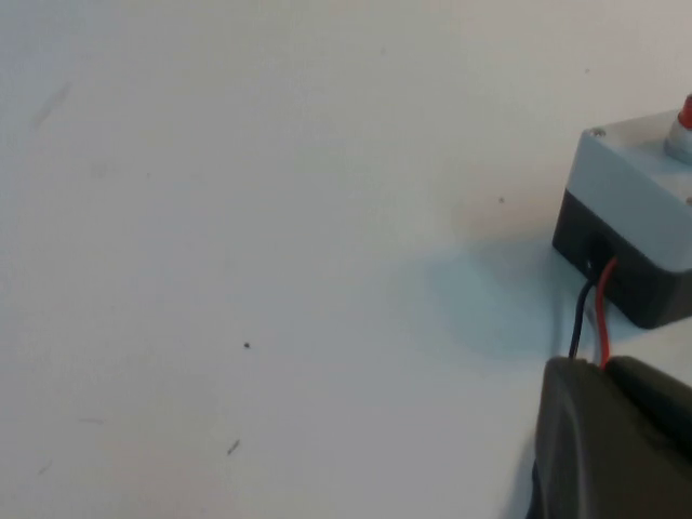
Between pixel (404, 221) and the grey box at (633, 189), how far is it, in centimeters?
Somewhere around 13.1 cm.
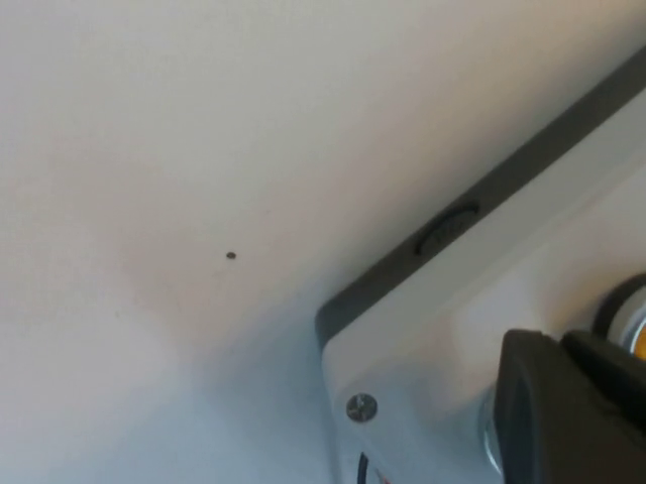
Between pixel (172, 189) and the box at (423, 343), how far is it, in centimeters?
Somewhere around 10.5 cm.
